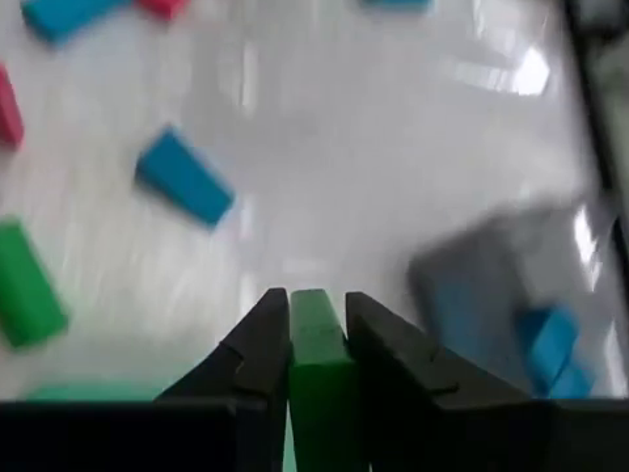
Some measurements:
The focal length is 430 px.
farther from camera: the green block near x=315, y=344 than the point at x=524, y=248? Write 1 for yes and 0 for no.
0
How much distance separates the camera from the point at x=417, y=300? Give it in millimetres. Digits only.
330
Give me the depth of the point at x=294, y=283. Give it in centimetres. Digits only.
29.4
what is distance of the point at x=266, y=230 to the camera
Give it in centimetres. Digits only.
29.5
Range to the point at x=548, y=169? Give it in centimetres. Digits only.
45.0
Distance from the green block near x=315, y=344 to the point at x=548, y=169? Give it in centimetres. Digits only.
44.3
